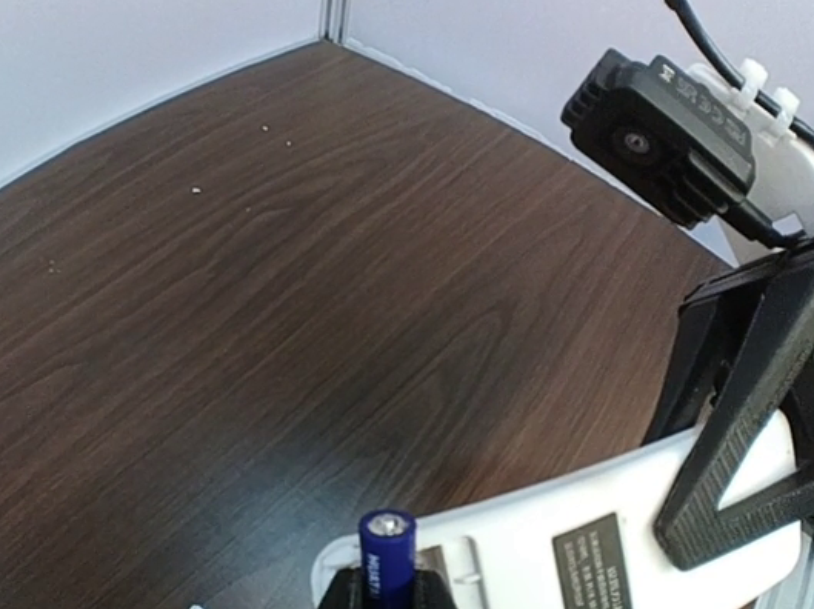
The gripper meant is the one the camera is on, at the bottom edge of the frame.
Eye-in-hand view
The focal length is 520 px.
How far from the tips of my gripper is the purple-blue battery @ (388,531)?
Around 2.0 centimeters, I'd say.
